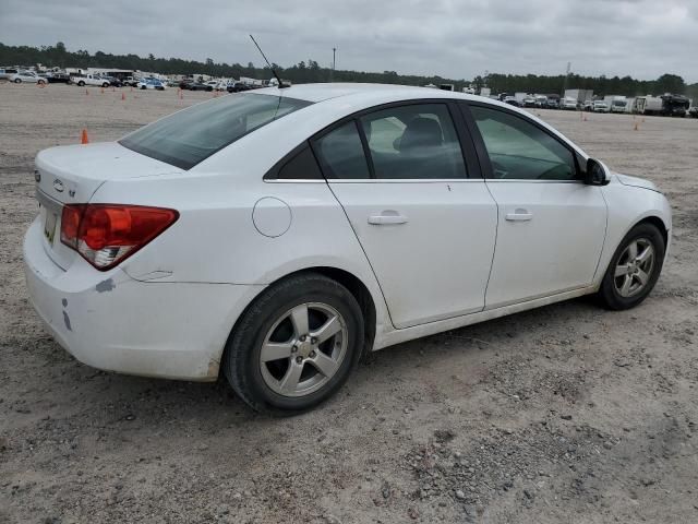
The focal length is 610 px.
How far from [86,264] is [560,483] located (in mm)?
2309

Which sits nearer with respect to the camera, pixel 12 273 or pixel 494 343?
pixel 494 343

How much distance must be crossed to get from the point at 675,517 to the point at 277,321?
1.91 m

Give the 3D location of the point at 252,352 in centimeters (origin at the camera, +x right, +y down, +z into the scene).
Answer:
(-45, 42, 286)

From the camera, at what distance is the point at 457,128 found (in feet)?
12.0

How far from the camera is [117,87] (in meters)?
74.0

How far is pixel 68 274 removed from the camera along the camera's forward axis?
2.72m

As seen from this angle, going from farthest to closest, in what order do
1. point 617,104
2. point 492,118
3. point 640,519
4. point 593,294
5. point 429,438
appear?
point 617,104 → point 593,294 → point 492,118 → point 429,438 → point 640,519

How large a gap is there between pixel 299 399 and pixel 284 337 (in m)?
0.34

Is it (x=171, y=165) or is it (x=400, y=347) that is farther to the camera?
(x=400, y=347)

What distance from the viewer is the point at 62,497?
2.50 m

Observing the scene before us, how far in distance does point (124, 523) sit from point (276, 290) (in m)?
1.14

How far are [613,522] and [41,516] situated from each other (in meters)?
2.29

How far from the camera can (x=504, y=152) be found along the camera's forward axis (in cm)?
386

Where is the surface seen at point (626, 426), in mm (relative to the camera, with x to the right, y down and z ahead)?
(1455, 860, 3197)

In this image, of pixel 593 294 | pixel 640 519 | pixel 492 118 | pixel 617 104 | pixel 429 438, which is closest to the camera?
pixel 640 519

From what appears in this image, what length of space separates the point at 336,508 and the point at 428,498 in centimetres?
40

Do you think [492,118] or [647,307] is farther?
[647,307]

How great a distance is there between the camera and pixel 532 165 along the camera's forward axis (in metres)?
4.00

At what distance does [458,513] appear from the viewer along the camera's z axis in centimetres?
252

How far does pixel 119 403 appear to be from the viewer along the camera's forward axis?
10.5 ft

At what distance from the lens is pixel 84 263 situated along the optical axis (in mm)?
2670

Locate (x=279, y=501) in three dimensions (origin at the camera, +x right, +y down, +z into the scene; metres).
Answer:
(-0.29, 1.00, 2.54)
